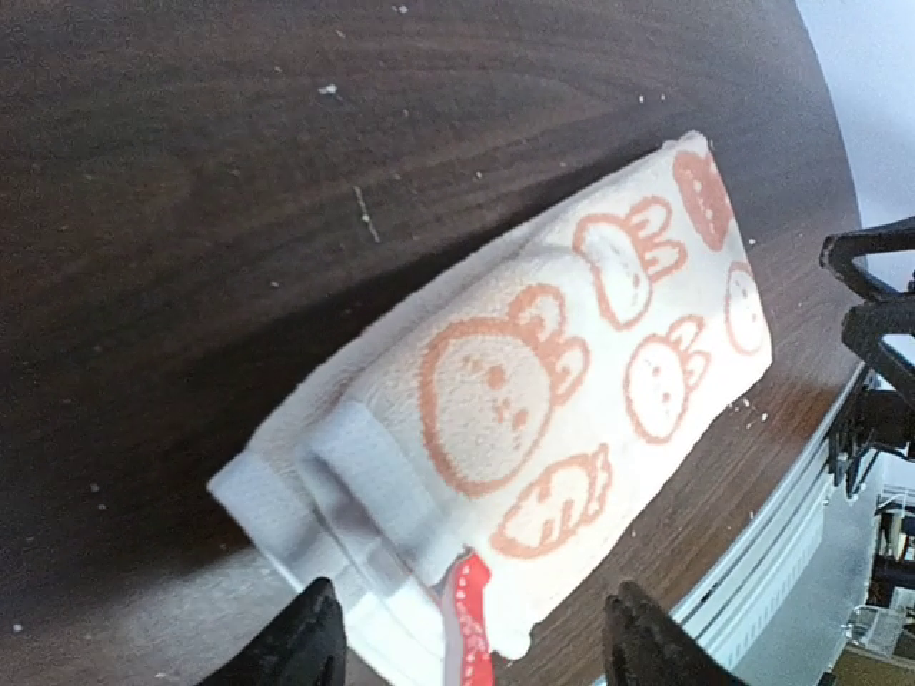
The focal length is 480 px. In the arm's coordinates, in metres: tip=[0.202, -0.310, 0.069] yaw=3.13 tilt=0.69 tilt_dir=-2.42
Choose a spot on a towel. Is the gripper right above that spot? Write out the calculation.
Towel: pixel (512, 413)
Going straight down, the gripper lands at: (418, 563)
Gap right in the picture: about 0.029 m
Gap up in the picture: about 0.038 m
Picture right, in the arm's axes = (cos(yaw), sin(yaw)) = (cos(3.13), sin(3.13)) = (-1.000, 0.012)
Picture up, in the arm's axes = (-sin(yaw), cos(yaw)) = (-0.012, -1.000)
Move = gap right * picture right + gap up * picture up = 0.029 * (-1.000, 0.012) + 0.038 * (-0.012, -1.000) = (-0.029, -0.038) m
New position = tip + move = (0.202, -0.310) + (-0.029, -0.038) = (0.173, -0.348) m
Distance to move = sqrt((-0.029)^2 + (-0.038)^2) = 0.048 m
Lined up (within 0.02 m)? 0.048 >= 0.02, so no
